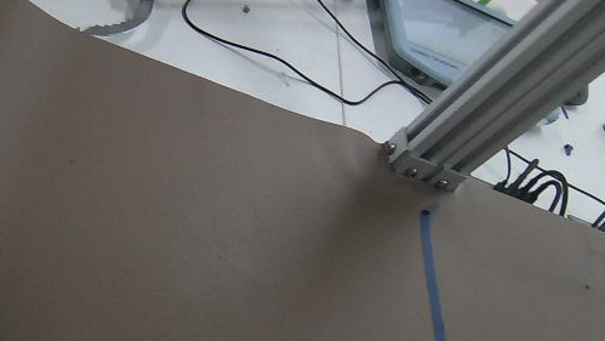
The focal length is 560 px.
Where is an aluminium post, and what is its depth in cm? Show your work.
Pixel: (511, 95)
Edges: (492, 48), (551, 111)
Span in the image = √((551 - 492)² + (111 - 48)²) = 86 px
Physical span ≈ 6.3 cm
Depth = focal length · physical span / span in the image = 560 · 6.3 / 86 = 41.0 cm
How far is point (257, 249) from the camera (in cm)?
37.9
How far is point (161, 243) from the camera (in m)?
0.35
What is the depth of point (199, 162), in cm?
39.3
